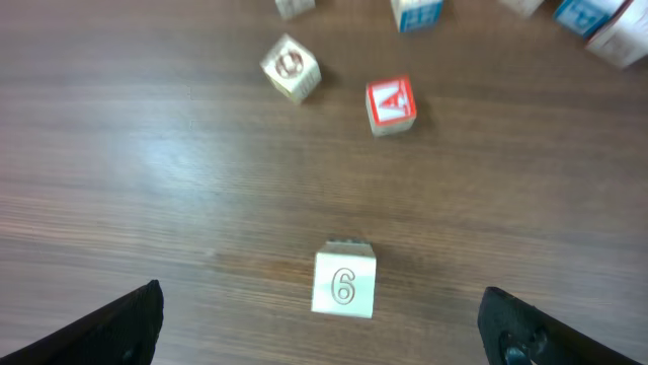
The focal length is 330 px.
the cube at (345,259) depth along approach from the jaw tips = 2.5 in
the cube at (345,259) left/right of gripper = right
